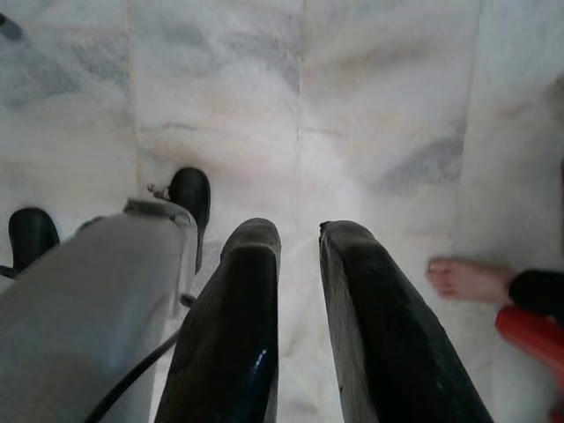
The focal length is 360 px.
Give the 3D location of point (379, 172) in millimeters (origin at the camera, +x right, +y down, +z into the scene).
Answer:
(185, -67, 659)

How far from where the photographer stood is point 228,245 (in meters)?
0.078

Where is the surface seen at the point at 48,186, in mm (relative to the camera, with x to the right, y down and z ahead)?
(-397, -37, 608)

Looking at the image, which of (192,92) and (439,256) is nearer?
(192,92)

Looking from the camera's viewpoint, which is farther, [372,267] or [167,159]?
[167,159]

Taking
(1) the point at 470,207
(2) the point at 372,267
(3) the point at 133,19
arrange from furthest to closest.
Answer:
(1) the point at 470,207 → (3) the point at 133,19 → (2) the point at 372,267

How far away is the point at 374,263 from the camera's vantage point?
0.070 meters

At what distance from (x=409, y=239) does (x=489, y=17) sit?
0.430m

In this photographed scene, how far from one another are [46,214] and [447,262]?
0.744 m

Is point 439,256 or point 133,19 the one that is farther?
point 439,256

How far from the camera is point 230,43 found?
596mm

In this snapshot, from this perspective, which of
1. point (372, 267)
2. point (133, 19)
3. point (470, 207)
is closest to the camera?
point (372, 267)

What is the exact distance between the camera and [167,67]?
1.947ft

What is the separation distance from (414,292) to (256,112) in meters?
0.587

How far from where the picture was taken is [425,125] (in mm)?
654

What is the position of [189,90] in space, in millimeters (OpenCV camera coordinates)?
(-155, -200, 603)

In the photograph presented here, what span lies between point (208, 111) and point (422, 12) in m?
0.416

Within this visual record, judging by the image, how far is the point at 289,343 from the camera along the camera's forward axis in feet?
2.286

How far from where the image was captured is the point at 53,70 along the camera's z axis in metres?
0.578

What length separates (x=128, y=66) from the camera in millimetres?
587

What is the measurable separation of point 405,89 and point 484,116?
166 mm

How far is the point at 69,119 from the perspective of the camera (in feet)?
1.948

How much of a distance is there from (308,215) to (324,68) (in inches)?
10.35
